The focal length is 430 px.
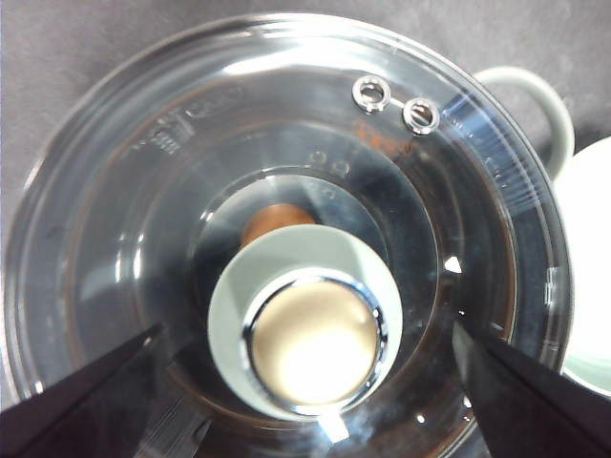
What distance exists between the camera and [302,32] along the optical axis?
7.19 inches

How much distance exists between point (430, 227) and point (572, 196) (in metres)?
0.142

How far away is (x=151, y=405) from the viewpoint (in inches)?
4.44

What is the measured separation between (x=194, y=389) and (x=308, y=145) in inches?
6.64

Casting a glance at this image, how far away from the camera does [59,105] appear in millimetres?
307

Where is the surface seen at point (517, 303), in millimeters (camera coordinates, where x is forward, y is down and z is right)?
(211, 37, 97)

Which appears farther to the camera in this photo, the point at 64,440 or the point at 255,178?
the point at 255,178

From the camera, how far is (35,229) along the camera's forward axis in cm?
17.8

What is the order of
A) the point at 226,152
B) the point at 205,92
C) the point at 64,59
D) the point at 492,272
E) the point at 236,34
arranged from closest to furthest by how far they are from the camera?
the point at 236,34 < the point at 205,92 < the point at 492,272 < the point at 226,152 < the point at 64,59

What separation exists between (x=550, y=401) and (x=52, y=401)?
0.311ft

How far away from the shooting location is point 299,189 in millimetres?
285

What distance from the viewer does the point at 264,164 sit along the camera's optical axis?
0.276 meters

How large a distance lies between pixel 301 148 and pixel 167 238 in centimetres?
10.1

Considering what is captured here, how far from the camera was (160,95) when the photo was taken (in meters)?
0.189

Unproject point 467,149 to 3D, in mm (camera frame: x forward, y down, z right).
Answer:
(203, -37, 70)

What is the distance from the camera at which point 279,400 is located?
0.132m

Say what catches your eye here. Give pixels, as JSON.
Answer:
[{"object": "potato", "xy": [276, 220]}]

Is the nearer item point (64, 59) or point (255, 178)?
point (255, 178)
